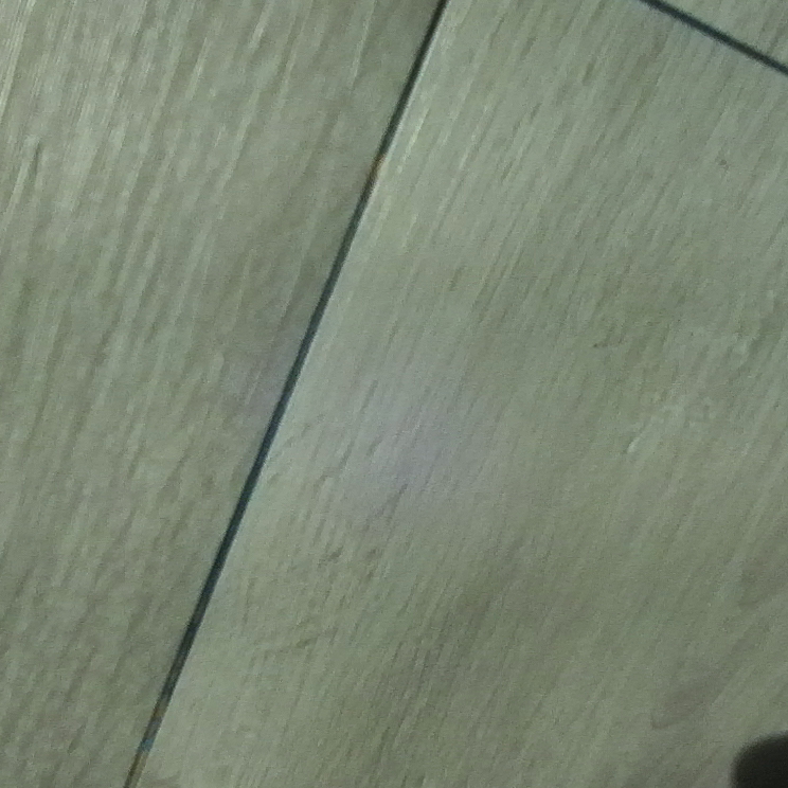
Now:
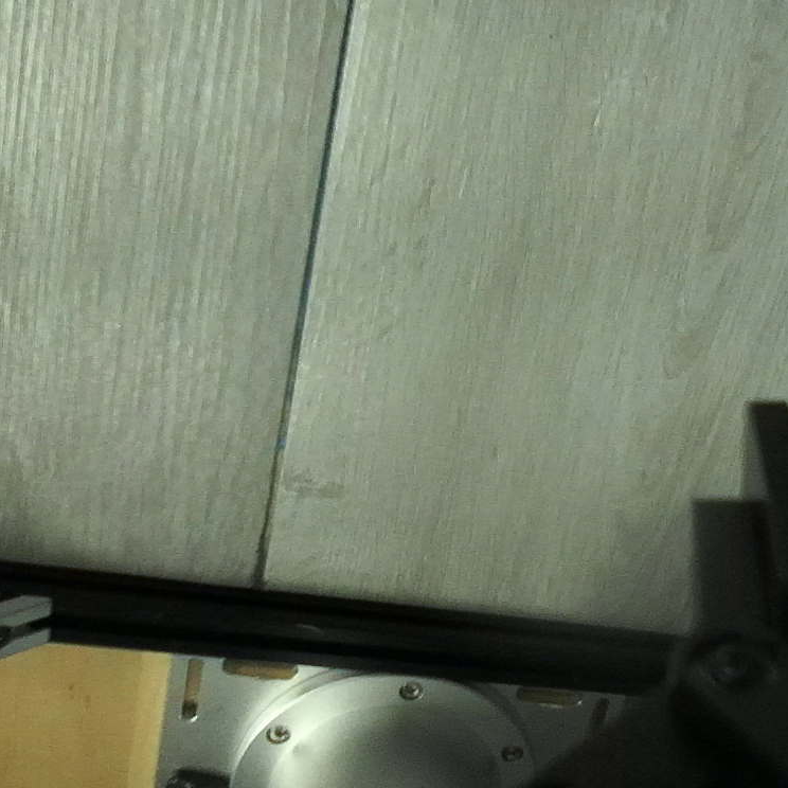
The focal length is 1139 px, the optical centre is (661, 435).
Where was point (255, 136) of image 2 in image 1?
[175, 404]
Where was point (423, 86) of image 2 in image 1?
[414, 378]
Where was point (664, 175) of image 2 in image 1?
[702, 517]
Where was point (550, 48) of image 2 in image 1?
[591, 358]
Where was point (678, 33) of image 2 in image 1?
[760, 364]
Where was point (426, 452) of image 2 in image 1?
[332, 773]
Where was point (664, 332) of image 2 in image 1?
[660, 681]
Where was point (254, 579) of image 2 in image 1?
out of view
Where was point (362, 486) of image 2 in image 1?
out of view
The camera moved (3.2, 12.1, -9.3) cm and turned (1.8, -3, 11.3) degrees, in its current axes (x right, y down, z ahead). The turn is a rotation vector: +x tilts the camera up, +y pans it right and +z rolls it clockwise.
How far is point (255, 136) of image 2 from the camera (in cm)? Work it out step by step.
In image 1: (175, 404)
Lens distortion: small
Without the rotation = (175, 404) rotated by (-1.8, 3, -11.3) degrees = (250, 528)
Shift in y = 528 − 136 = 392 px
Pixels from centre = 528 − 435 = 93 px
Depth = (focal length × move down − pixels from centre × move ahead) / shift = (1139 × 12.1 − 93 × (-9.3)) / 392 = (13781.9 − (-864.9)) / 392 = 14646.8 / 392 = 37.4 cm
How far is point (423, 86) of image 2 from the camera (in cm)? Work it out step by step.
In image 1: (414, 378)
Lens distortion: small
Without the rotation = (414, 378) rotated by (-1.8, 3, -11.3) degrees = (473, 457)
Shift in y = 457 − 86 = 371 px
Pixels from centre = 457 − 435 = 22 px
Depth = (focal length × move down − pixels from centre × move ahead) / shift = (1139 × 12.1 − 22 × (-9.3)) / 371 = (13781.9 − (-204.6)) / 371 = 13986.5 / 371 = 37.7 cm
